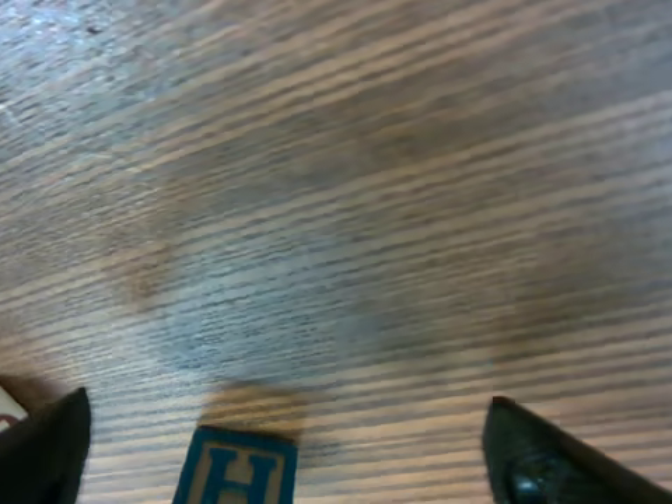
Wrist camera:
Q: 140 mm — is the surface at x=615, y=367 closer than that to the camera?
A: Yep.
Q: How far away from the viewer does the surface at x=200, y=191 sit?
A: 81 mm.
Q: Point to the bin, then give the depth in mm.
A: Not found.
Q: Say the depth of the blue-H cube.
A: 120 mm.
